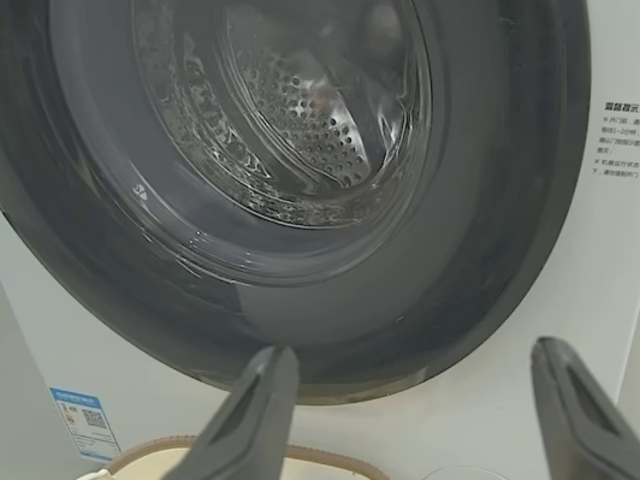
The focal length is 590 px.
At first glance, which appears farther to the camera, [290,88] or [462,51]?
[290,88]

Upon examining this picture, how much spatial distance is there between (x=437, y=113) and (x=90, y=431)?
21.15 inches

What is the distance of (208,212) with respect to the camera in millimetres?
526

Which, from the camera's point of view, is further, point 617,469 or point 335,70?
point 335,70

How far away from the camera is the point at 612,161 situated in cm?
34.9

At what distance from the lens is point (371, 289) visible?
0.429 metres

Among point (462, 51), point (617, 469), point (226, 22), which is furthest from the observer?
point (226, 22)

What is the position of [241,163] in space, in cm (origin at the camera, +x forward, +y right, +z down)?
(51.5, -6.3, -6.3)

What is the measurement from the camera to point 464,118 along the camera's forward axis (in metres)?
0.350

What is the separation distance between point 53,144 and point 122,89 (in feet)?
0.221

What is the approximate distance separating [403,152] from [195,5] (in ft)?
0.599

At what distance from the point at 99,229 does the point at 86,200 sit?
24mm

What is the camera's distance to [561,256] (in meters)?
0.388

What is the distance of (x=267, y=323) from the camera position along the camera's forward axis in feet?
1.572

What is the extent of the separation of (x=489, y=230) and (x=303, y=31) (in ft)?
0.648

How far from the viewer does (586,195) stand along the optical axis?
36.3cm

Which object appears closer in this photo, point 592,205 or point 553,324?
point 592,205

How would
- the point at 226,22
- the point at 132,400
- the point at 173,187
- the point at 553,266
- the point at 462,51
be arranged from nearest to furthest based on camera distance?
1. the point at 462,51
2. the point at 553,266
3. the point at 226,22
4. the point at 173,187
5. the point at 132,400

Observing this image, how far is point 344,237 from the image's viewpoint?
474 mm

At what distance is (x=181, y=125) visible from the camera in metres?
0.513

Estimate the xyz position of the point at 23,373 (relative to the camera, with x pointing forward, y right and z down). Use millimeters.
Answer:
(932, -427, 196)

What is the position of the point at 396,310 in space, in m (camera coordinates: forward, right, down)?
(0.415, 0.053, 0.050)

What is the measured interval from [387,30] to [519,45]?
0.115m
